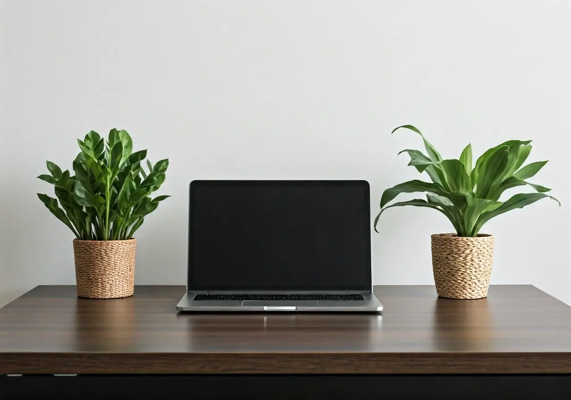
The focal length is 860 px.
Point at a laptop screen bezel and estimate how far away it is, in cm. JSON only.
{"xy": [281, 183], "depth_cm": 156.0}
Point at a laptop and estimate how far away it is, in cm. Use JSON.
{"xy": [279, 247], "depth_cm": 154.0}
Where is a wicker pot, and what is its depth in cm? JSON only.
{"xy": [462, 265], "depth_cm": 150.8}
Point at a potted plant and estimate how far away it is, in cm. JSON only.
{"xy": [468, 207], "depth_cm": 150.0}
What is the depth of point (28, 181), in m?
1.668
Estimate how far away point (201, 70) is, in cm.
166.4
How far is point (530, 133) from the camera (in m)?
1.671
